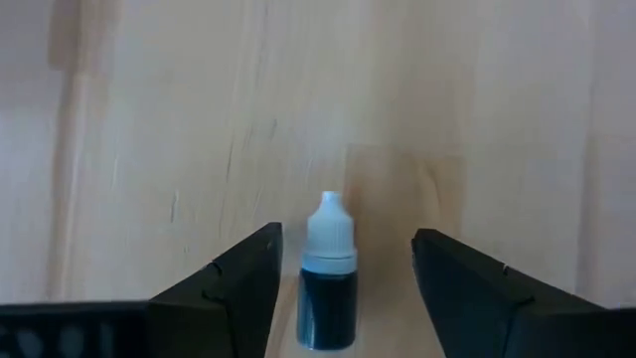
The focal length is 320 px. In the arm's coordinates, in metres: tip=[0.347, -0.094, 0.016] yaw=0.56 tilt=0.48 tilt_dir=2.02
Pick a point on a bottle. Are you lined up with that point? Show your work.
Bottle: pixel (328, 286)
Going straight down, the gripper lands at: (350, 239)
Error right in the image ≈ -0.008 m
Error up in the image ≈ -0.014 m
Image right, in the arm's axes = (cos(yaw), sin(yaw)) = (cos(0.56), sin(0.56)) = (0.847, 0.531)
Image up, in the arm's axes = (-sin(yaw), cos(yaw)) = (-0.531, 0.847)
Move = error right × image right + error up × image up = -0.008 × (0.847, 0.531) + (-0.014) × (-0.531, 0.847) = (0.001, -0.016) m
Goal = tip + move = (0.347, -0.094) + (0.001, -0.016) = (0.348, -0.110) m
Length of the move = √(0.001² + (-0.016)²) = 0.016 m
Lined up (within 0.02 m)? 0.016 < 0.02, so yes
